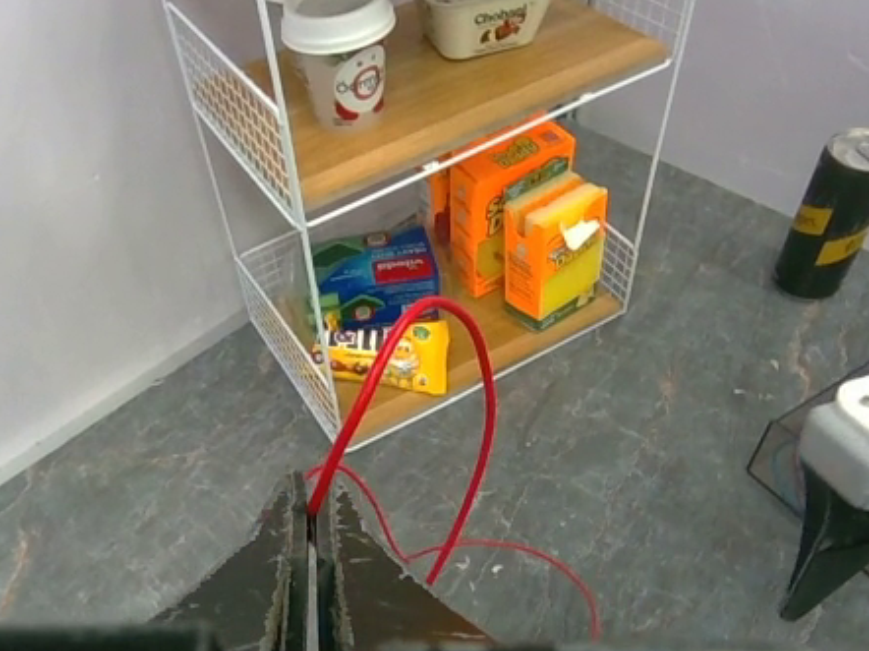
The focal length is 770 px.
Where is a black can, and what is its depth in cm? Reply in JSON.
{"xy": [860, 162], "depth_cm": 59.1}
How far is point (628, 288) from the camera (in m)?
0.690
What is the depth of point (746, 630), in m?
0.523
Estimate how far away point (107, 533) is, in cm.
63.7
